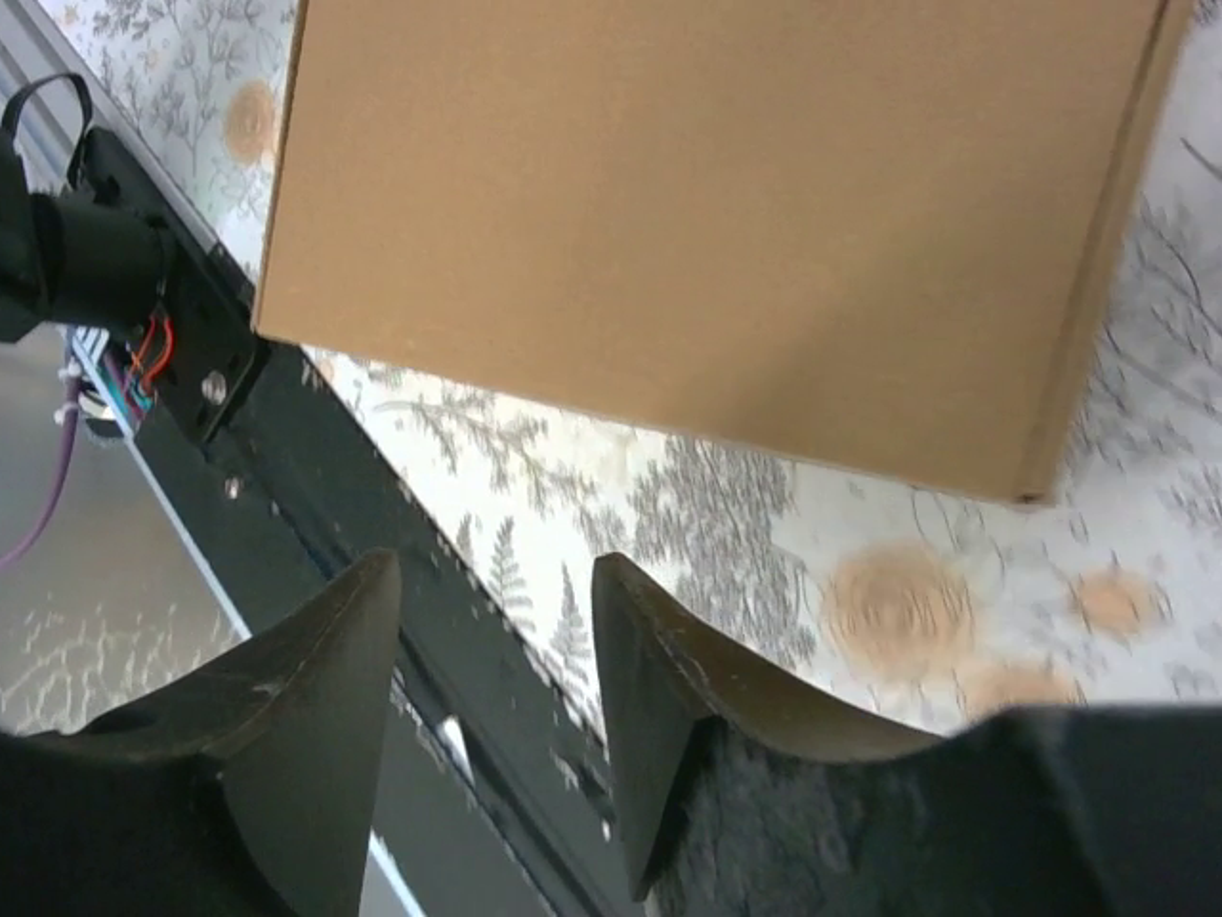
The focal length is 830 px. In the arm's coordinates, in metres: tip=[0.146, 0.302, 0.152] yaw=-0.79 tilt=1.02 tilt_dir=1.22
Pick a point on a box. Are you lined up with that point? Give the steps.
Box: at (736, 220)
Going straight down, the gripper lands at: (751, 524)
Gap right in the picture ≈ 0.014 m
Gap up in the picture ≈ 0.083 m
Picture right, in the arm's axes = (cos(yaw), sin(yaw)) = (cos(-0.79), sin(-0.79)) = (0.704, -0.710)
Picture up, in the arm's axes = (-sin(yaw), cos(yaw)) = (0.710, 0.704)
Move = gap right × picture right + gap up × picture up = 0.014 × (0.704, -0.710) + 0.083 × (0.710, 0.704) = (0.069, 0.048) m
Goal = tip + move = (0.146, 0.302) + (0.069, 0.048) = (0.215, 0.350) m
Distance to move = √(0.069² + 0.048²) = 0.084 m
Lined up (within 0.02 m)? 0.084 ≥ 0.02, so no
